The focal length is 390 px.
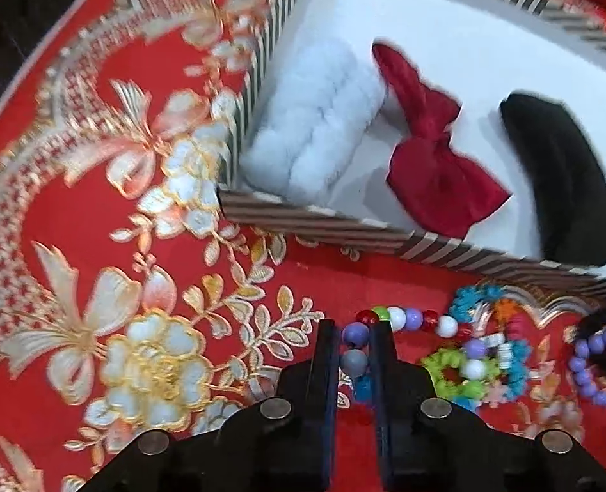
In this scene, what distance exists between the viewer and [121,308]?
16.6 centimetres

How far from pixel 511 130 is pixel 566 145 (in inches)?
1.34

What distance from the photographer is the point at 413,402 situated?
0.080 metres

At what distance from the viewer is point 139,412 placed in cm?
15.3

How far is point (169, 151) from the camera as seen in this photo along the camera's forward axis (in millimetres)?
192

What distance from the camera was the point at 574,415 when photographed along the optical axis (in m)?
0.164

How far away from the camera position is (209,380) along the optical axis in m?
0.161

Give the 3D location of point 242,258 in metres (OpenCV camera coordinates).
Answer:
(-0.027, 0.006, 0.178)

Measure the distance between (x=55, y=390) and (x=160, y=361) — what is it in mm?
59

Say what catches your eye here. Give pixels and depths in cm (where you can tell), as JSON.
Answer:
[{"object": "striped tray", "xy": [289, 211], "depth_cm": 15.1}, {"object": "multicoloured bead string", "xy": [406, 319]}, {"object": "red embroidered cloth", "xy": [54, 206], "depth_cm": 17.8}]

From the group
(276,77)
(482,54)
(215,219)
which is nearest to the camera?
(215,219)

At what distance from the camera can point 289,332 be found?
6.67 inches

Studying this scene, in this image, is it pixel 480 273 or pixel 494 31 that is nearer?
pixel 480 273

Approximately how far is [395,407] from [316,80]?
13.5 centimetres

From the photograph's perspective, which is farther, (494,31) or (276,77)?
(494,31)

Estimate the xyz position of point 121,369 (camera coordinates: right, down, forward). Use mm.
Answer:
(-83, 55, 158)

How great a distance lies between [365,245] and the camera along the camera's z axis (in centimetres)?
16.9

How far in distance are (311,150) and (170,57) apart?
12.6 cm
